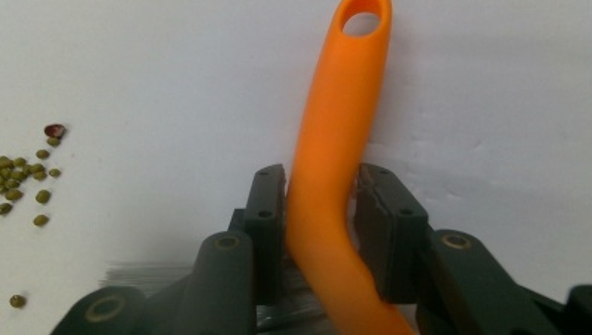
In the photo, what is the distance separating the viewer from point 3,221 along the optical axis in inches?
5.45

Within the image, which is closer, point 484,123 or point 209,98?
point 484,123

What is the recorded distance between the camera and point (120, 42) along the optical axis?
0.563 ft

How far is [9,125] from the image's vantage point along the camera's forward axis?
0.533 feet

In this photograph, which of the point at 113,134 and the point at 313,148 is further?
the point at 113,134

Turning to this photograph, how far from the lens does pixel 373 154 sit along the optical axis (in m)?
0.119

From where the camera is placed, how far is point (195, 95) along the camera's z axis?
14.6cm

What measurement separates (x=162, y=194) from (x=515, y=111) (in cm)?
13.6

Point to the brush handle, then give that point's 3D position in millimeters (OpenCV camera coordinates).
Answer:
[337,163], at (12, -1, 92)

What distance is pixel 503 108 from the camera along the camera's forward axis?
116 millimetres

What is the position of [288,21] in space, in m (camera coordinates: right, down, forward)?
(-0.004, -0.070, 0.154)

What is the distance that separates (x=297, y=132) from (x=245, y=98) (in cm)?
3.0

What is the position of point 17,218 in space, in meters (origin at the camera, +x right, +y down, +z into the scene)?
(-0.122, 0.022, 0.138)

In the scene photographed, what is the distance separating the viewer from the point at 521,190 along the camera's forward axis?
10.4cm

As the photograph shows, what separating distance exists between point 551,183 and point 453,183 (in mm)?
29

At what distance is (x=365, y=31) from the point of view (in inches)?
5.21

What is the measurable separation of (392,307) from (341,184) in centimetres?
3.4

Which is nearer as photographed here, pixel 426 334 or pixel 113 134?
pixel 426 334
